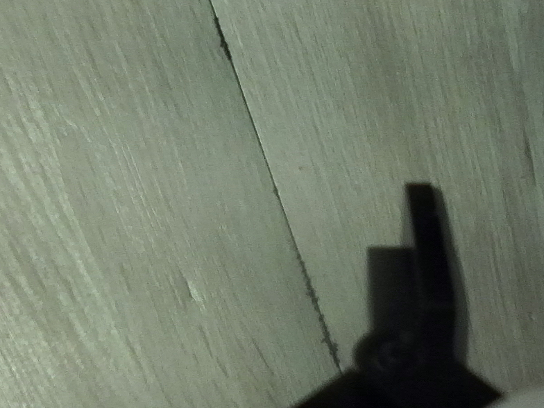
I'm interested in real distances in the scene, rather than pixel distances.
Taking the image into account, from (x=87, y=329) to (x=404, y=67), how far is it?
18.8 centimetres

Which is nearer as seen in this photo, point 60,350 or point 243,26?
point 243,26

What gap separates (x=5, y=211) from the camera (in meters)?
0.330

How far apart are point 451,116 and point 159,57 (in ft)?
0.453

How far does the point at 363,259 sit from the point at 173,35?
13.9 centimetres

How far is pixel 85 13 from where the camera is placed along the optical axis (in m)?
0.313

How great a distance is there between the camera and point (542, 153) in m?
0.371

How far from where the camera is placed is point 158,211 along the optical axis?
34.2 centimetres

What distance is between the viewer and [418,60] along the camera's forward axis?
344 millimetres

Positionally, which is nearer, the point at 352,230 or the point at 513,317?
the point at 352,230

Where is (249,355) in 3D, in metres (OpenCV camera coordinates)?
(-0.010, 0.075, 0.372)

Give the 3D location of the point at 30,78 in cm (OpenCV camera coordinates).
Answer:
(-9.6, -5.1, 31.6)

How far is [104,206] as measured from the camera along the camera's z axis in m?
0.337

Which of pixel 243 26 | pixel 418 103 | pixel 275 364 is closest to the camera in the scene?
pixel 243 26

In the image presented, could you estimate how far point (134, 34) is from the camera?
31.8cm

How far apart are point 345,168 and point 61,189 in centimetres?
12.5

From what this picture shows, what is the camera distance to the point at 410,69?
345mm

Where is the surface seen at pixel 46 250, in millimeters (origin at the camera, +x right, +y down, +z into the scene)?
(-96, 20, 338)

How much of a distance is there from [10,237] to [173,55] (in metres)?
0.104

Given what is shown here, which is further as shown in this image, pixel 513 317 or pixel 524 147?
pixel 513 317

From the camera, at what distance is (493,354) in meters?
0.402

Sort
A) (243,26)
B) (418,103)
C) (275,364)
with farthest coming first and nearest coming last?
(275,364) > (418,103) > (243,26)
